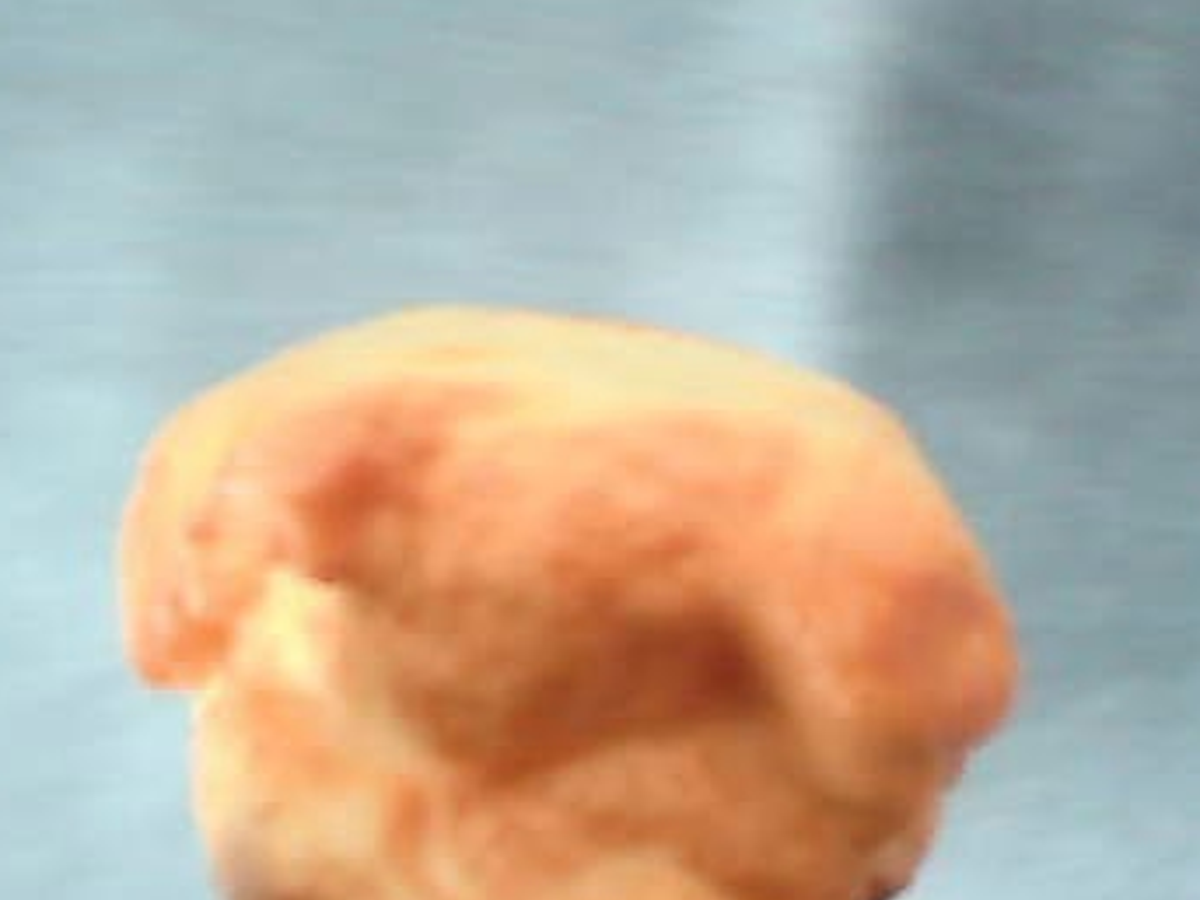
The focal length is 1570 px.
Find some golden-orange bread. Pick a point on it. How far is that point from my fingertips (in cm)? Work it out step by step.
Where the fingertips would meet: at (555, 868), depth ≈ 12.3 cm
Golden-orange bread: at (589, 635), depth ≈ 7.6 cm
Ahead = object depth - fingertip depth = 7.6 - 12.3 = -4.7 cm
Right of the fingertips ≈ 0.1 cm
Down from the fingertips ≈ -2.3 cm
Total distance = √(ahead² + right² + down²) = √((-4.7)² + 0.1² + (-2.3)²) = 5.2 cm
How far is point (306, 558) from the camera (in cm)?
7.8
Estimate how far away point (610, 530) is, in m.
0.08
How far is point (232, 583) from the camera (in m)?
0.08
